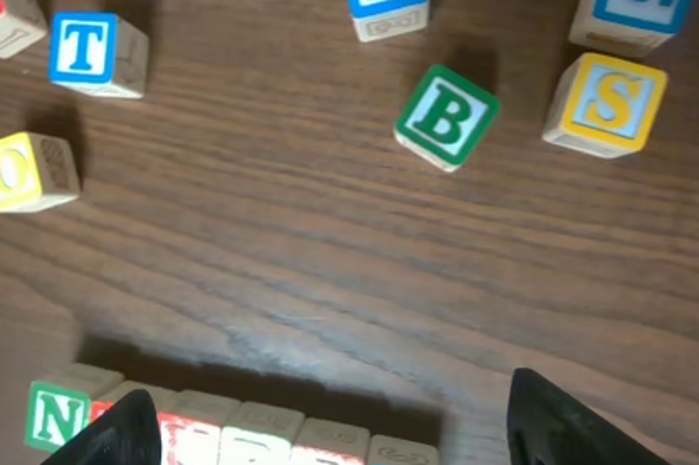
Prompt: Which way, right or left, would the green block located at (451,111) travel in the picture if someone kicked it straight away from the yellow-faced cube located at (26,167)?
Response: Right.

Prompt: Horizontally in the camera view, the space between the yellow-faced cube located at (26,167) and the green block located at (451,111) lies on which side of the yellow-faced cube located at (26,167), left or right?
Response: Right.

